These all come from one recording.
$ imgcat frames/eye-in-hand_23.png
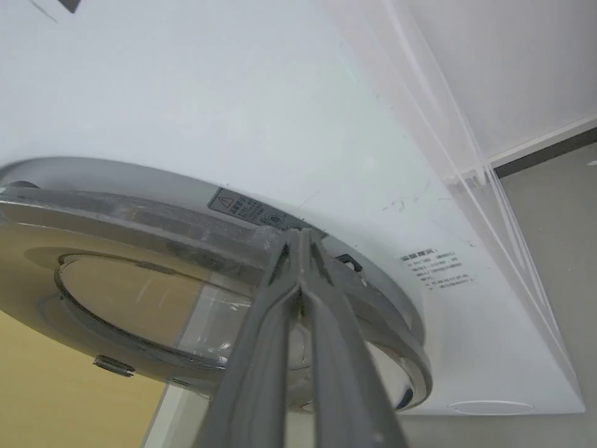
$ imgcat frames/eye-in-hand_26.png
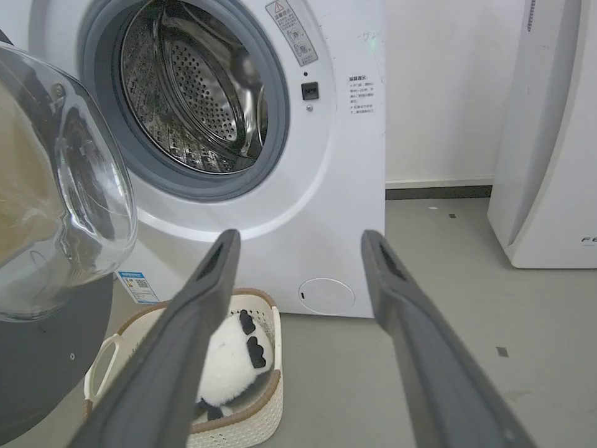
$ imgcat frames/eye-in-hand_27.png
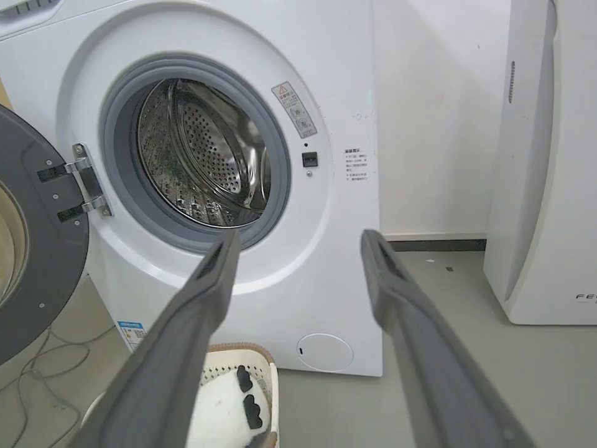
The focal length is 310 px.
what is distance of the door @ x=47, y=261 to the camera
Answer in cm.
Roughly 50.4 centimeters

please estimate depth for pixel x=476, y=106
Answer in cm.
Roughly 80.4 centimeters

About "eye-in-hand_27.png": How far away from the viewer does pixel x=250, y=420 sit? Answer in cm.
Roughly 49.8 centimeters

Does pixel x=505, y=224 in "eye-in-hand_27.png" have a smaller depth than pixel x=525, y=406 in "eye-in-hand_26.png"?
Nope

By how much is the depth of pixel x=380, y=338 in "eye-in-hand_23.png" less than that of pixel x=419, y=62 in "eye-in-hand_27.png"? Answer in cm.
60.7 centimeters

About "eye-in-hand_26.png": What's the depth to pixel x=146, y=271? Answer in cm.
Roughly 68.2 centimeters

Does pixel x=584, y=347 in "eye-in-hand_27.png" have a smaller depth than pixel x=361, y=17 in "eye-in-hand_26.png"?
Nope

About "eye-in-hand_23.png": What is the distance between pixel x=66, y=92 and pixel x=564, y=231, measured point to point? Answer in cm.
Roughly 78.3 centimeters

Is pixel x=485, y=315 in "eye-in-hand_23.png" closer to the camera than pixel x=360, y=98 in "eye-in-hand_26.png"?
Yep

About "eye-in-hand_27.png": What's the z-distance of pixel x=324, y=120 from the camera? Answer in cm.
Roughly 40.8 centimeters

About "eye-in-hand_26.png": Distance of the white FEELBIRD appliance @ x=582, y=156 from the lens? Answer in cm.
Roughly 51.7 centimeters

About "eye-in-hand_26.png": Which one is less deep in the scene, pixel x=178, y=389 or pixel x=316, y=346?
Pixel x=178, y=389

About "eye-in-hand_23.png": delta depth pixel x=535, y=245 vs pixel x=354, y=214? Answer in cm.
Roughly 44.7 centimeters

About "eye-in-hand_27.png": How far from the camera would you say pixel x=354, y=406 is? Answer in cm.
Roughly 60.5 centimeters

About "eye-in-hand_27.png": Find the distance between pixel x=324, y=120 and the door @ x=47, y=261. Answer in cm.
Roughly 51.4 centimeters

